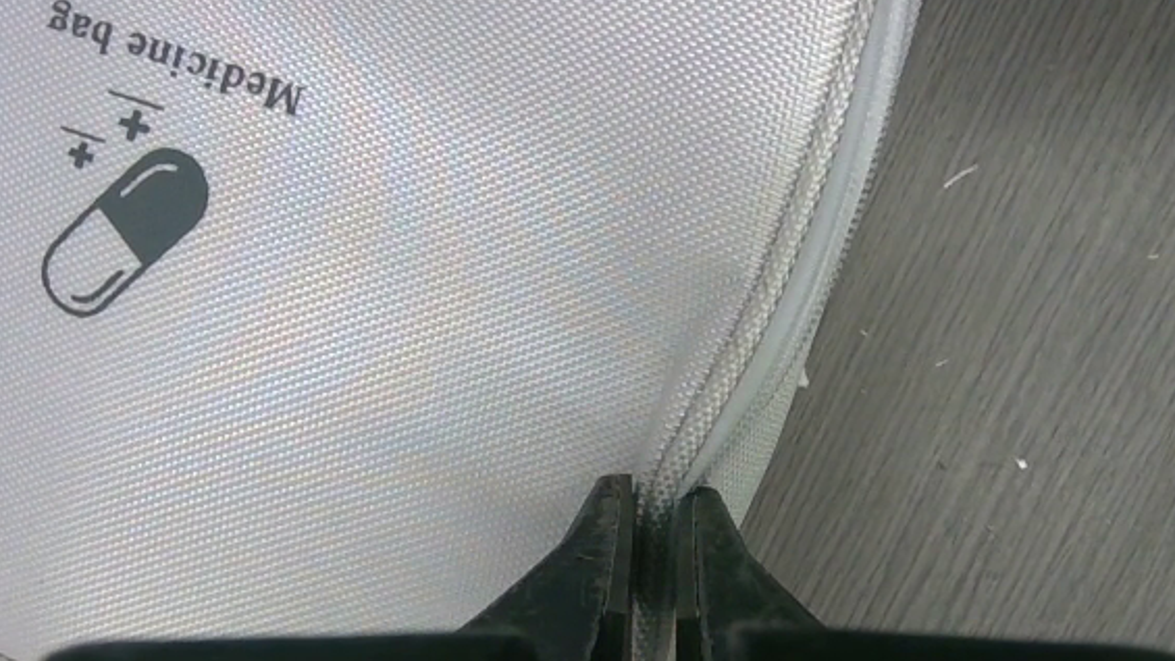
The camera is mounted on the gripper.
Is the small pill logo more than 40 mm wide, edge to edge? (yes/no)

No.

